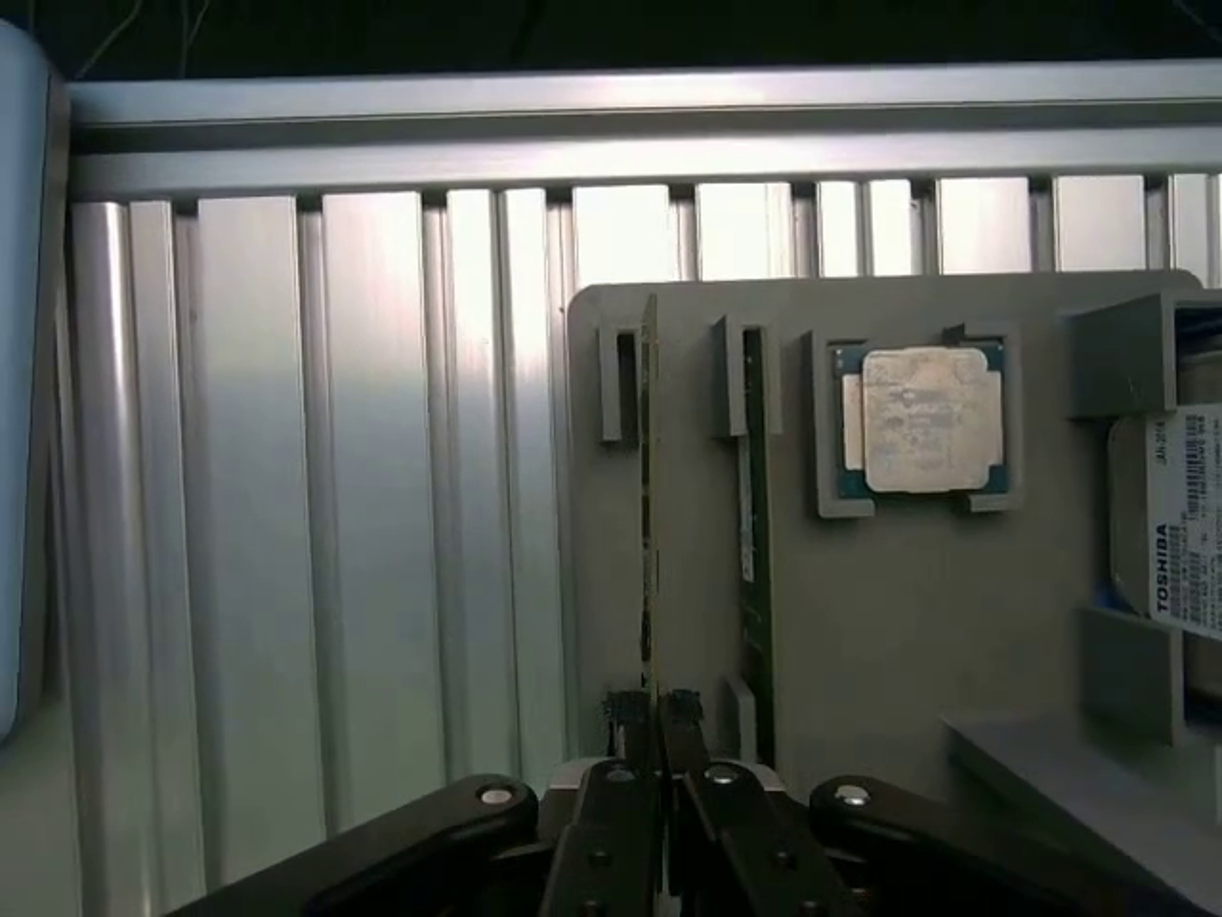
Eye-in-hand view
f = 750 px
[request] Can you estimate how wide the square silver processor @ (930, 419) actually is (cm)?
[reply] I'd say 4.2 centimeters.
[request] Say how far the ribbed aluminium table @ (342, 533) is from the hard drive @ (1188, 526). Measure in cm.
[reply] It comes to 24.5 centimeters.
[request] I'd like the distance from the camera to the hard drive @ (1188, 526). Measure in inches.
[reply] The hard drive @ (1188, 526) sits about 7.9 inches away.
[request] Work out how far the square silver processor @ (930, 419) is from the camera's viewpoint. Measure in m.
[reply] 0.222 meters from the camera.
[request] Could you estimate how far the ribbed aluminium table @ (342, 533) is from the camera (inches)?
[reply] I'd estimate 9.5 inches.
